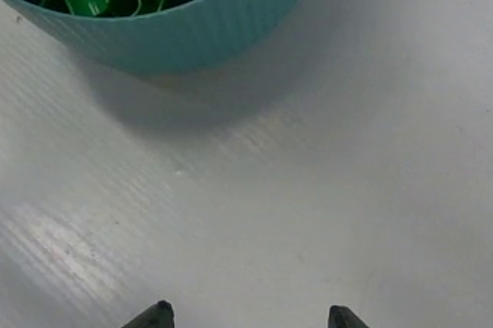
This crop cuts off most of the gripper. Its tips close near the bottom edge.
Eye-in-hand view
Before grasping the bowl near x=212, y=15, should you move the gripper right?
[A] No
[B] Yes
[A] No
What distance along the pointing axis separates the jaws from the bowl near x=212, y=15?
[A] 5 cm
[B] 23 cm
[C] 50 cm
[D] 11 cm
[D] 11 cm
